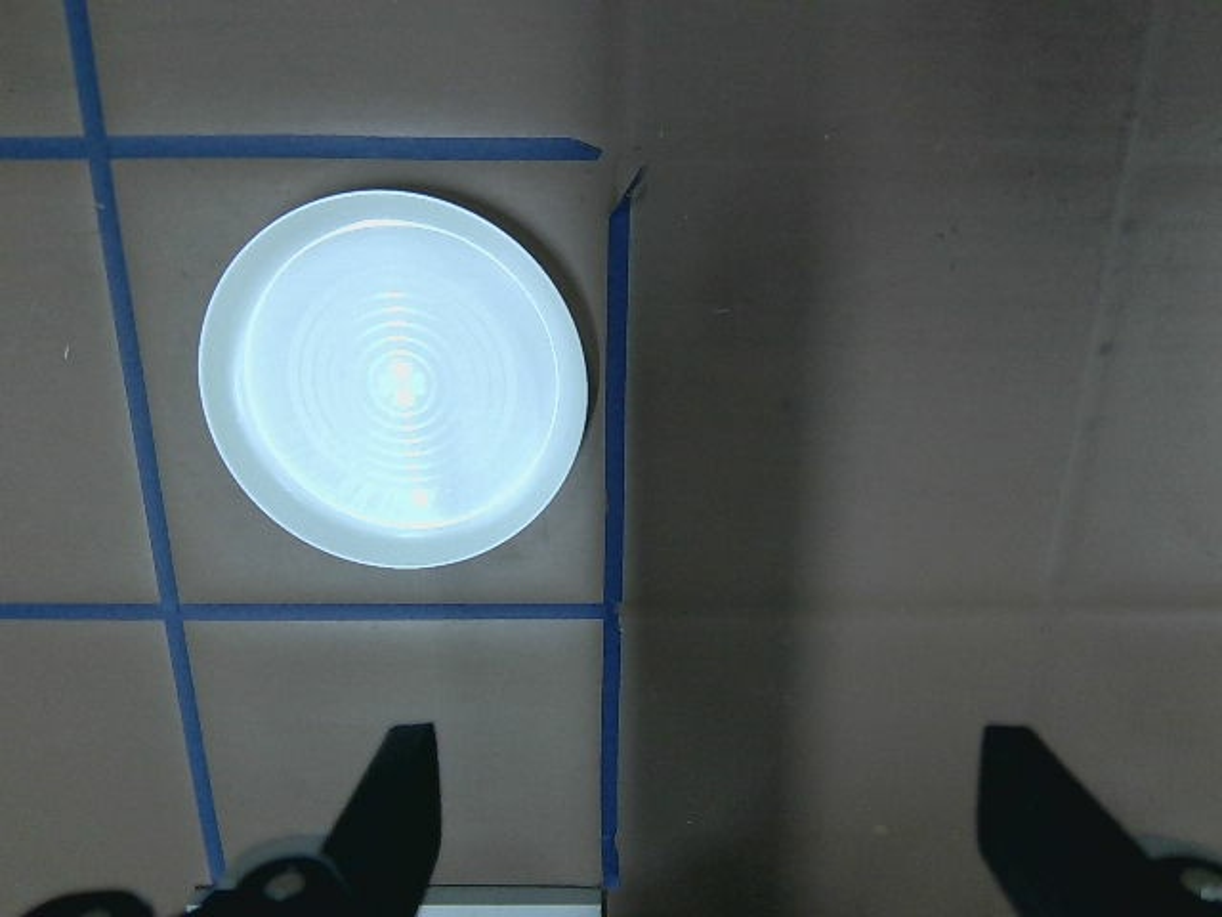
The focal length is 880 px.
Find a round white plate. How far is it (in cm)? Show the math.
Position in the image: (392, 367)
Edge pixels: (199, 379), (585, 379)
Apparent span = 585 - 199 = 386 px
Actual span ~ 18.3 cm
Depth = focal length * actual span / apparent span = 880 * 18.3 / 386 = 41.7 cm
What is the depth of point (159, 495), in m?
0.451
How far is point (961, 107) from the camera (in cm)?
39.5
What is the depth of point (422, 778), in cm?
13.3
